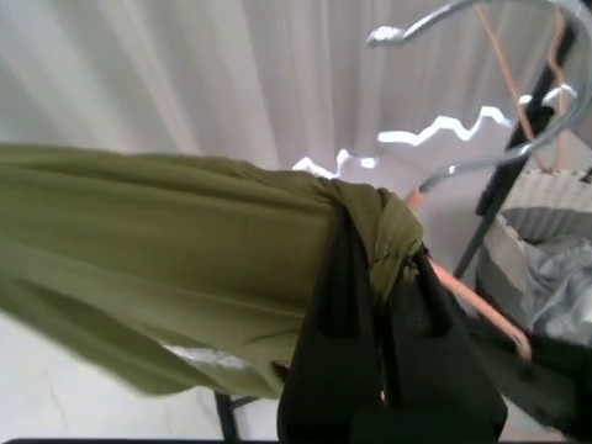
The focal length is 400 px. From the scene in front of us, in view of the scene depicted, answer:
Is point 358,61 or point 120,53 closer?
point 120,53

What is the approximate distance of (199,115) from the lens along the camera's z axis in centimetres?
119.2

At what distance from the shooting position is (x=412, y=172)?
1.492 metres

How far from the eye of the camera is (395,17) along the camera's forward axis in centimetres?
111.7

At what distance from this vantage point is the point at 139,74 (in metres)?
1.048

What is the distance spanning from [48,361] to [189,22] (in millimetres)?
1042

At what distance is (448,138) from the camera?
1.571 meters

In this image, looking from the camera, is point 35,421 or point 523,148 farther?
point 35,421

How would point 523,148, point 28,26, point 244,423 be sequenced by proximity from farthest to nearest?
point 244,423 → point 28,26 → point 523,148

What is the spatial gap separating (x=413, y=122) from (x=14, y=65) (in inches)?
48.45

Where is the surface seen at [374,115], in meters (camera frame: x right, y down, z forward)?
(0.270, -0.362, 1.343)

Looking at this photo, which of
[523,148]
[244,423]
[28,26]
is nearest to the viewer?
[523,148]

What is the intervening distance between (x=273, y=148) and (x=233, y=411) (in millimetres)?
817

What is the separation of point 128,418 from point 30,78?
89.8 cm

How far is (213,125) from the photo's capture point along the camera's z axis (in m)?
1.239

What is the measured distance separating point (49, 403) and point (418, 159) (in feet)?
4.692

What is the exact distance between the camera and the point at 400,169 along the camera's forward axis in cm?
150.0

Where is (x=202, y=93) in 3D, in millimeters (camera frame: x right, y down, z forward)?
(-255, -360, 1143)

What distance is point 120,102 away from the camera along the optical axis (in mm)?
1095

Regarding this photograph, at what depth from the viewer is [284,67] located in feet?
3.767

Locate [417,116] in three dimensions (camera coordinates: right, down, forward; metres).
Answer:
(0.468, -0.403, 1.493)

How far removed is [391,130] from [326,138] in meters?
0.307
